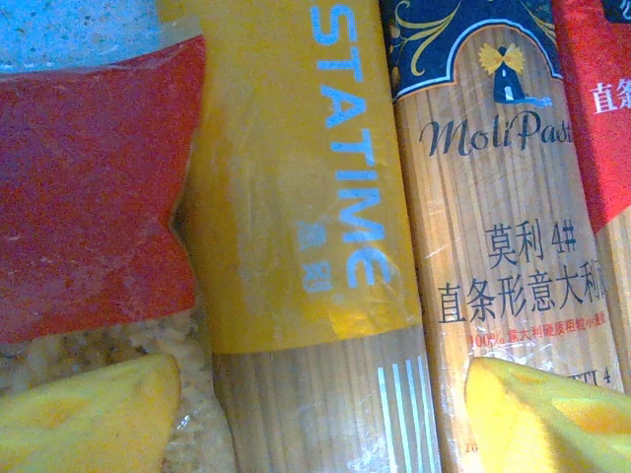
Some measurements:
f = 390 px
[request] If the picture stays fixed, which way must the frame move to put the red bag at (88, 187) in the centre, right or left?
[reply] left
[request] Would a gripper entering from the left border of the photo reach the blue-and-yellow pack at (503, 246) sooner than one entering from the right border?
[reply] no
